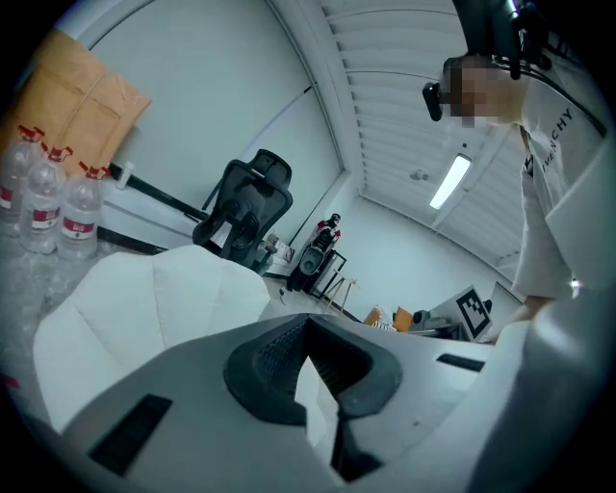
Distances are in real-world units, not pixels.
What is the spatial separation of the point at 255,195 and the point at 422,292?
11.581 feet

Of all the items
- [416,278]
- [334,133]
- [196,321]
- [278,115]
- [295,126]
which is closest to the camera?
[196,321]

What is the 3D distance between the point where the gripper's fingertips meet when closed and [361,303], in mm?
3262

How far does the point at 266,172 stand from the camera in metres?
0.79

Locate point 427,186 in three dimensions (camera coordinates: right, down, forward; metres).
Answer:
(2.230, -1.102, 2.112)

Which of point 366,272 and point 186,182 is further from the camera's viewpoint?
point 366,272

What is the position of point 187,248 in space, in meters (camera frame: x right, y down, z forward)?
(-0.380, 0.009, 0.387)

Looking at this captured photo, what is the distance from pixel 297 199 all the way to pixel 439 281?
3.41 metres

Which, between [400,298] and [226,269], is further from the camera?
[400,298]

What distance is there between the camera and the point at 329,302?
9.114ft

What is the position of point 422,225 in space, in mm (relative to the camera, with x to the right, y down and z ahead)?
(2715, -476, 2886)

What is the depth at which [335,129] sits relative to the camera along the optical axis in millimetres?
1947

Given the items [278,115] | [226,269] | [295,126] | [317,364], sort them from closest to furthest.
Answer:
[317,364], [226,269], [278,115], [295,126]

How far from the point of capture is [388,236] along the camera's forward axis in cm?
309.1

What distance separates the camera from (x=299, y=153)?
1823 mm

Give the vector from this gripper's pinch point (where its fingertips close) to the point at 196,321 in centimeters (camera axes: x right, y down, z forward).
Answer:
(-34.8, 18.0, 24.7)

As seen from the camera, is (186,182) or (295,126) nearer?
(186,182)

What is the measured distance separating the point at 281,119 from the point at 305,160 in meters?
0.70

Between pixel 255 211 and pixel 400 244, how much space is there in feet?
10.57

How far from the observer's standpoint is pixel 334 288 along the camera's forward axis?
2951 millimetres

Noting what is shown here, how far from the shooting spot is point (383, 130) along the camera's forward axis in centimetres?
175.3

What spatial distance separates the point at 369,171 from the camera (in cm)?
289.6

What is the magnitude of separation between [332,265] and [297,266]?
87.3 cm

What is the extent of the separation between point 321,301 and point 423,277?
228.5 cm

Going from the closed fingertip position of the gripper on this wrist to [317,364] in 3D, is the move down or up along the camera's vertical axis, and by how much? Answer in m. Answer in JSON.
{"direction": "down", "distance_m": 0.028}

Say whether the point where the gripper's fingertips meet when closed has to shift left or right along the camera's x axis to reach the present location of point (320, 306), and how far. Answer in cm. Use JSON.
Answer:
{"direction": "right", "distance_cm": 24.8}

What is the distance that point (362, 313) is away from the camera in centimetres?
285.4
